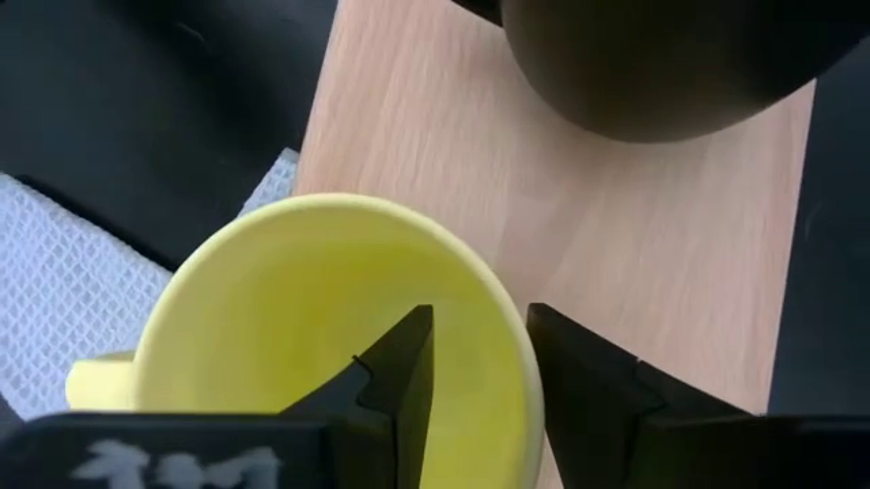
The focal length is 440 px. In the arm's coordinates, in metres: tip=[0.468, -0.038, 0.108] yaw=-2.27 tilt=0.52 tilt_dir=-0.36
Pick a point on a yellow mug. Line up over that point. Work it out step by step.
Yellow mug: pixel (313, 313)
Where the gripper would land: (494, 313)
Gap right in the image ≈ -0.052 m
Gap up in the image ≈ 0.001 m
Image right, in the arm's axes = (cos(yaw), sin(yaw)) = (cos(-2.27), sin(-2.27)) = (-0.644, -0.765)
Image up, in the arm's axes = (-sin(yaw), cos(yaw)) = (0.765, -0.644)
Move = gap right × image right + gap up × image up = -0.052 × (-0.644, -0.765) + 0.001 × (0.765, -0.644) = (0.034, 0.039) m
Goal = tip + move = (0.468, -0.038) + (0.034, 0.039) = (0.502, 0.001) m
Length of the move = √(0.034² + 0.039²) = 0.052 m
Lined up already (within 0.02 m)? 0.052 ≥ 0.02, so no
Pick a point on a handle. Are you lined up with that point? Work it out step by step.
Handle: pixel (99, 383)
Where the gripper would land: (494, 313)
Gap right in the image ≈ -0.094 m
Gap up in the image ≈ -0.016 m
Image right, in the arm's axes = (cos(yaw), sin(yaw)) = (cos(-2.27), sin(-2.27)) = (-0.644, -0.765)
Image up, in the arm's axes = (-sin(yaw), cos(yaw)) = (0.765, -0.644)
Move = gap right × image right + gap up × image up = -0.094 × (-0.644, -0.765) + (-0.016) × (0.765, -0.644) = (0.048, 0.082) m
Goal = tip + move = (0.468, -0.038) + (0.048, 0.082) = (0.516, 0.044) m
Length of the move = √(0.048² + 0.082²) = 0.095 m
Lined up (within 0.02 m)? 0.095 ≥ 0.02, so no
